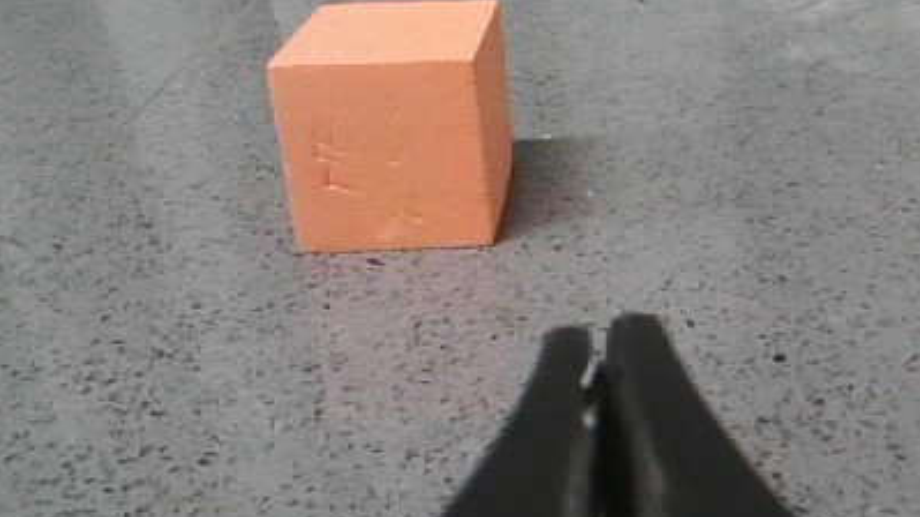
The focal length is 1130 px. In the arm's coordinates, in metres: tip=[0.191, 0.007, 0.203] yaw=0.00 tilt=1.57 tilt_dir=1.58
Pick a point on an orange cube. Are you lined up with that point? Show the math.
Orange cube: at (388, 128)
Spot straight below the gripper: below the image
Offset right in the image: about -0.071 m
Offset up in the image: about 0.208 m
Image right, in the arm's axes = (cos(yaw), sin(yaw)) = (cos(0.00), sin(0.00)) = (1.000, 0.000)
Image up, in the arm's axes = (-sin(yaw), cos(yaw)) = (0.000, 1.000)
Move = offset right * image right + offset up * image up = -0.071 * (1.000, 0.000) + 0.208 * (0.000, 1.000) = (-0.071, 0.208) m
Goal = tip + move = (0.191, 0.007) + (-0.071, 0.208) = (0.120, 0.215) m
Length of the move = sqrt((-0.071)^2 + 0.208^2) = 0.220 m
Lined up (within 0.02 m)? 0.220 >= 0.02, so no
